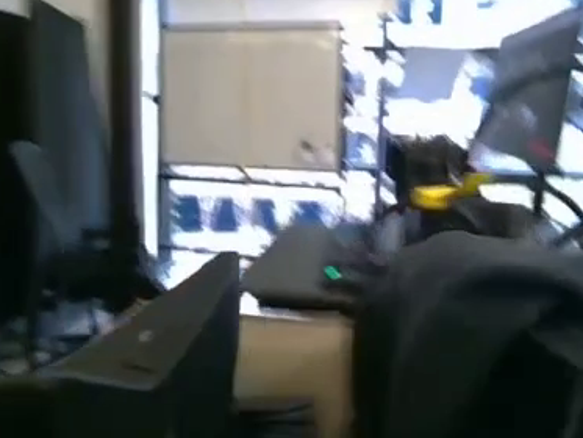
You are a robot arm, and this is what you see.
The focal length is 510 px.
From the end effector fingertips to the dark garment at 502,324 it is 0.04 m.
